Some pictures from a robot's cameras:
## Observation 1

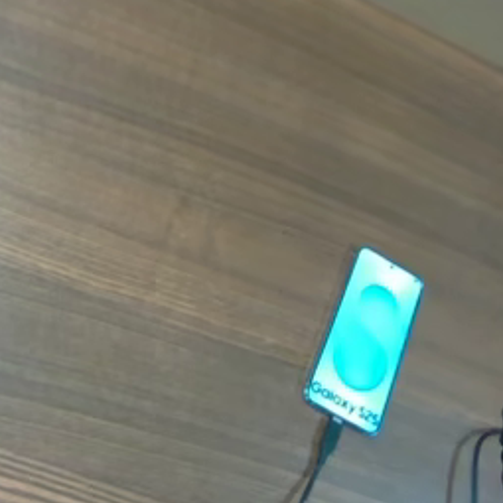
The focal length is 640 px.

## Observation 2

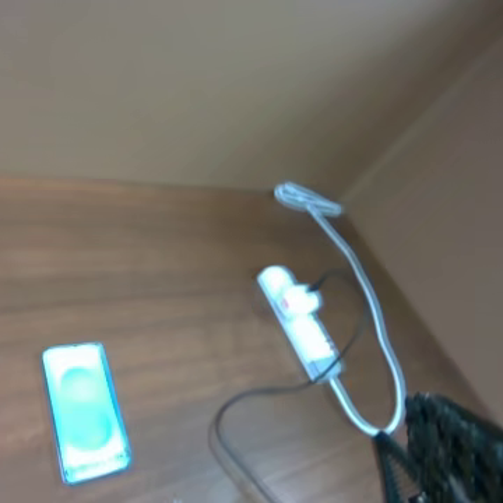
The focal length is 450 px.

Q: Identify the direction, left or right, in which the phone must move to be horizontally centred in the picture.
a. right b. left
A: a
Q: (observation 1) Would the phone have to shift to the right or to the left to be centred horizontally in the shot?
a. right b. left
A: b
